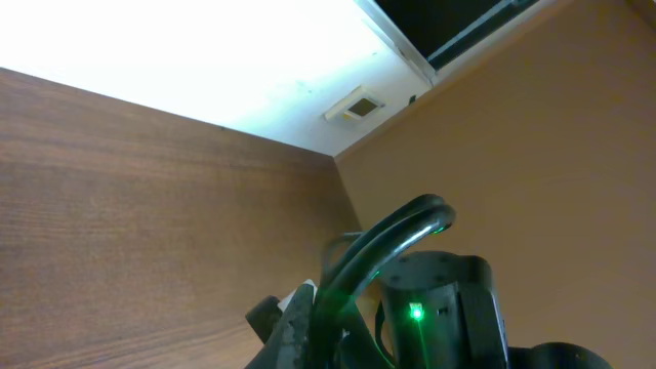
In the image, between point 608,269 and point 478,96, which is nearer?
point 608,269

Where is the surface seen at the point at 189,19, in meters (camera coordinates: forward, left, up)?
(0.483, 0.204, 0.241)

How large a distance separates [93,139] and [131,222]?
0.142 m

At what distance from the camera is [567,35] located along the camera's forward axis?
73.6 centimetres

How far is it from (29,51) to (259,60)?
0.324m

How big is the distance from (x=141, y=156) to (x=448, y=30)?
0.758 meters

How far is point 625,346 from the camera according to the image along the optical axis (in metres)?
0.633

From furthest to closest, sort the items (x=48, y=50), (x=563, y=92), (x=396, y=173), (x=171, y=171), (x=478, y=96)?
(x=396, y=173) → (x=478, y=96) → (x=563, y=92) → (x=171, y=171) → (x=48, y=50)

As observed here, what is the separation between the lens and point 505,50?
31.86 inches

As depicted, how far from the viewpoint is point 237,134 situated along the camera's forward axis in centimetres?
76.9

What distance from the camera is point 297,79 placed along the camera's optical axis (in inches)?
27.14

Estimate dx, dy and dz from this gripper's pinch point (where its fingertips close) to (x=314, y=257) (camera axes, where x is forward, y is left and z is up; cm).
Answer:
(67.1, 3.3, -13.3)

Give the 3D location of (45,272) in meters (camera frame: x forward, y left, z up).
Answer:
(0.378, 0.325, -0.100)

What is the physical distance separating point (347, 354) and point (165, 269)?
0.501 meters

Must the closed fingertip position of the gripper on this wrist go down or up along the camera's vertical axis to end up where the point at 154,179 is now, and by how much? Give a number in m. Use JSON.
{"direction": "up", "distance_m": 0.042}

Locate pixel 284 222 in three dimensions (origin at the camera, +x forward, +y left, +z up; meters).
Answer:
(0.747, 0.099, -0.085)

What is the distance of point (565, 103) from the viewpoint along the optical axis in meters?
0.727

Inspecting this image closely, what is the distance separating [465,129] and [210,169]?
0.626 metres

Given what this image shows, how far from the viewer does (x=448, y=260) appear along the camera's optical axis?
8.16 inches

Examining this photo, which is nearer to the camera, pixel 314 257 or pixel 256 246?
pixel 256 246

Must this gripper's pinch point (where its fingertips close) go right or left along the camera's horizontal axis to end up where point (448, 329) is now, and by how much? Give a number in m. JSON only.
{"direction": "right", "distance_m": 0.069}

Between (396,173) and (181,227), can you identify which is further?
(396,173)

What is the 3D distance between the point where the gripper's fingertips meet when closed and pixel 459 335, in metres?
0.132

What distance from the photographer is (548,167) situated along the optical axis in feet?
2.415

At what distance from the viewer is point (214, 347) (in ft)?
1.595

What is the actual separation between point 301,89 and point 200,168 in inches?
10.68

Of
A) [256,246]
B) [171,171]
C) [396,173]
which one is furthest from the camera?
[396,173]
